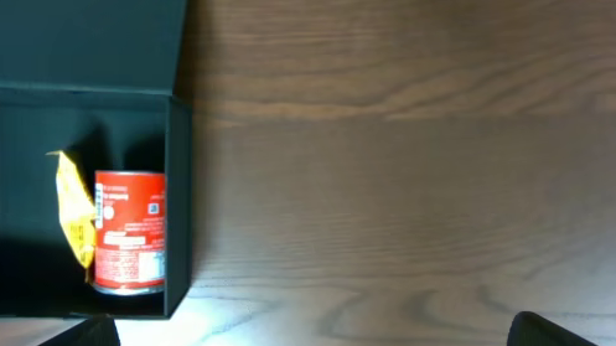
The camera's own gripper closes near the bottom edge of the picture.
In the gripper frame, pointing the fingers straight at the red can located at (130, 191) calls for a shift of 14 centimeters left and 6 centimeters down.
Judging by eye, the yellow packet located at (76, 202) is 35 centimeters from the camera.
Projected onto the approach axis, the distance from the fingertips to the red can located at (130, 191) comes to 22 centimeters.
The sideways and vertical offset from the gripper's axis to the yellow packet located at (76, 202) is 20 centimeters left and 8 centimeters down.
